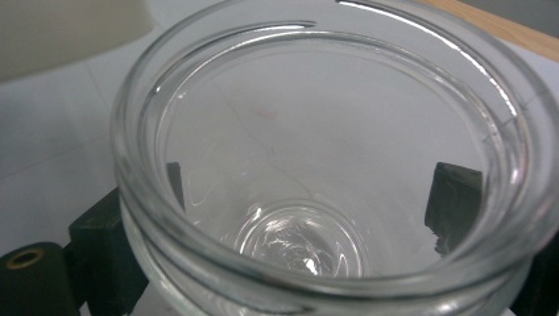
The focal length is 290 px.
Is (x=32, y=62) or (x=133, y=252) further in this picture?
(x=32, y=62)

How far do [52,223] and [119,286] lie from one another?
174mm

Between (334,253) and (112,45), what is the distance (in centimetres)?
32.4

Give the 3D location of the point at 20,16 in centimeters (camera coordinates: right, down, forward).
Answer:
(-31.2, -17.1, 34.5)

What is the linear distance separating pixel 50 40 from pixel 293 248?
1.193 ft

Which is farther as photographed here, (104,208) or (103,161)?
(103,161)

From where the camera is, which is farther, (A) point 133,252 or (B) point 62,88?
(B) point 62,88

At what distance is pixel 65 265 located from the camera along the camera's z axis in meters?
0.055

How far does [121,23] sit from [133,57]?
0.263 ft

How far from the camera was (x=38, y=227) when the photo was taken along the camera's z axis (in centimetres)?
18.8

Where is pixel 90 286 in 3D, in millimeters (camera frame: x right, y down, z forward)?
(-40, 27, 61)

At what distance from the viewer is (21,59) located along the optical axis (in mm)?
303

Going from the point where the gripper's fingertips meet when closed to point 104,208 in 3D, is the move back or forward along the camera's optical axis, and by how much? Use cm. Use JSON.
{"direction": "back", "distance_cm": 4.6}

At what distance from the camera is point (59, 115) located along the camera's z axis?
252 millimetres

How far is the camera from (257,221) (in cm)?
18.2

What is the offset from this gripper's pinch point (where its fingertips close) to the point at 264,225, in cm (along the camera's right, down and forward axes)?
(-1.8, 3.6, 6.8)

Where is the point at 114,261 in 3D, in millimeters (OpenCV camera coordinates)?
(-35, 22, 61)

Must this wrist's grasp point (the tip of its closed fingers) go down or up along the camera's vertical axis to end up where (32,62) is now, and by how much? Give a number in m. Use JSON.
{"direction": "up", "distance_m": 0.107}

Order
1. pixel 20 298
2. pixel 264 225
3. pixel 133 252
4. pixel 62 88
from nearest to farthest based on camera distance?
pixel 20 298 → pixel 133 252 → pixel 264 225 → pixel 62 88

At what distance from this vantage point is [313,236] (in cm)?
17.7

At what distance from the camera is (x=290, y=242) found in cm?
17.4

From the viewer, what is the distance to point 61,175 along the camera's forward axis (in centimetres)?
21.3

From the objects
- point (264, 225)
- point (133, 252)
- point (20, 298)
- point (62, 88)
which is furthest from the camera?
point (62, 88)

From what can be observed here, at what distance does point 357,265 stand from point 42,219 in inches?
8.18

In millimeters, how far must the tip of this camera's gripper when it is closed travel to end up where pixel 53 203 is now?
189

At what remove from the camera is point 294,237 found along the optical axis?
176mm
